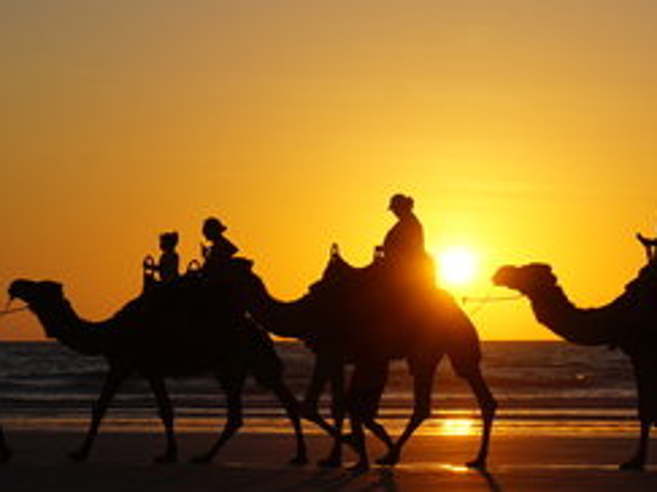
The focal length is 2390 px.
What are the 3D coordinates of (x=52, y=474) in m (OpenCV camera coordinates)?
(-2.57, 2.13, 22.66)

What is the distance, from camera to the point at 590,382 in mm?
77656

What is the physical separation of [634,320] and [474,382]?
1685 millimetres

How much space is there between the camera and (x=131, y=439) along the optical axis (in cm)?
3119

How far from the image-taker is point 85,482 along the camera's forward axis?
21.4 meters

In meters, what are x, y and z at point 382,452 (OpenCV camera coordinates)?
(0.63, 2.39, 27.75)

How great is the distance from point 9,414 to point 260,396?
26.8 feet

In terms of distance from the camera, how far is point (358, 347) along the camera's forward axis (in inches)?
920

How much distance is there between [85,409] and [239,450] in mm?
20082

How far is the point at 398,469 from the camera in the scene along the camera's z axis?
950 inches

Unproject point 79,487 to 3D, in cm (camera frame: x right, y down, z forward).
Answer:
(-211, 205, 2056)

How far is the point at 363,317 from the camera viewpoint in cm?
2327

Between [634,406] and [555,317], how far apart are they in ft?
89.2

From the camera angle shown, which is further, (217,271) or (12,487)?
(217,271)

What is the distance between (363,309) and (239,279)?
74.1 inches

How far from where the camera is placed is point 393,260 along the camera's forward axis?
23198mm

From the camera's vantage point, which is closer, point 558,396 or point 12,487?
point 12,487

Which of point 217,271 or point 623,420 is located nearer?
point 217,271

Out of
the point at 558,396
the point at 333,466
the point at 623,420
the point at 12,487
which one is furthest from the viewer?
the point at 558,396

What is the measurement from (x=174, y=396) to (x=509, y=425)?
82.9 feet

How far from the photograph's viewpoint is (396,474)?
2296 cm

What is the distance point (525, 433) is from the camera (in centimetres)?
3430

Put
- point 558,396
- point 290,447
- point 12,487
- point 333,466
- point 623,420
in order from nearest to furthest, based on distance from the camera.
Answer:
point 12,487 → point 333,466 → point 290,447 → point 623,420 → point 558,396
